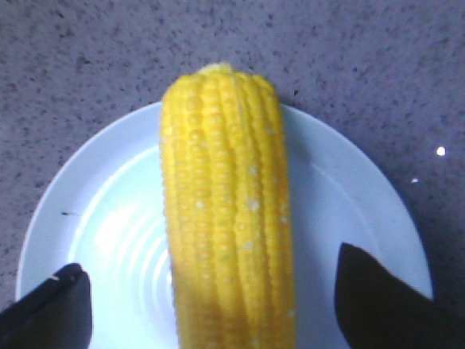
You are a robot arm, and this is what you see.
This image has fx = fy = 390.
> Which do the jaws come closer to, the plate at pixel [99, 223] or the corn at pixel [226, 223]?
the corn
